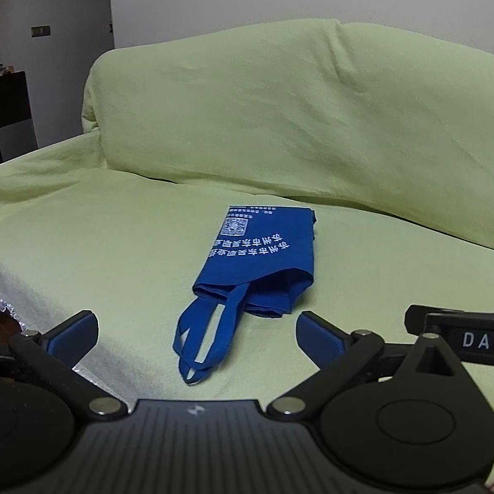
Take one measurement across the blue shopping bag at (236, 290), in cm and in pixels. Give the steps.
Physical size ≈ 15.7 cm
Edges: (199, 273), (286, 314)
Size in the image = √((286 − 199)² + (314 − 273)²) = 96 px
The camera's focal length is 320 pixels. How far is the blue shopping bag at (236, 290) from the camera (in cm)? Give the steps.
Distance from the camera = focal length × physical size / size in the image = 320 × 15.7 / 96 = 52.3 cm
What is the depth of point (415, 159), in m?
0.555
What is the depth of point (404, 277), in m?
0.490
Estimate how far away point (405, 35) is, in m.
0.464
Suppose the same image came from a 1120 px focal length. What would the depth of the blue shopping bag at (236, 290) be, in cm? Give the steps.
Distance from the camera = focal length × physical size / size in the image = 1120 × 15.7 / 96 = 183.2 cm
